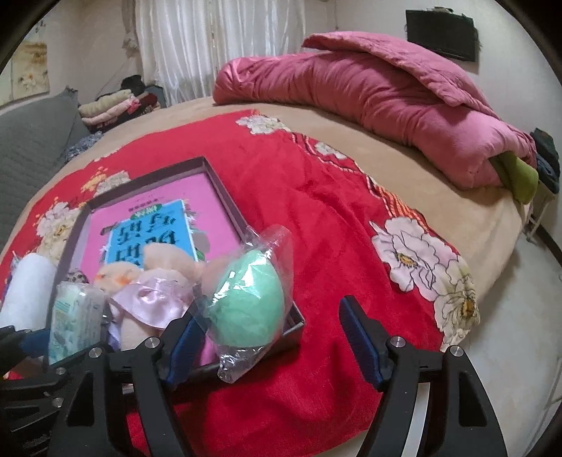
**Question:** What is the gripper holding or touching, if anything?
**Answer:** Possibly a clear-wrapped green item

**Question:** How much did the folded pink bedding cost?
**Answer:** I can't tell its price from a photo.

**Question:** So how far away from us is the pink quilt at (369, 98) in this picture?
**Answer:** Its depth is about 41.4 cm.

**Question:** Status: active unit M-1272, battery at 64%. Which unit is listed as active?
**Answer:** The active unit is M-1272.

**Question:** Is it the spot at (193, 394) or the spot at (415, 175) that's closer to the camera?
**Answer:** The spot at (193, 394) is nearer.

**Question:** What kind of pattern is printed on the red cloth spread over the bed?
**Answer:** Floral

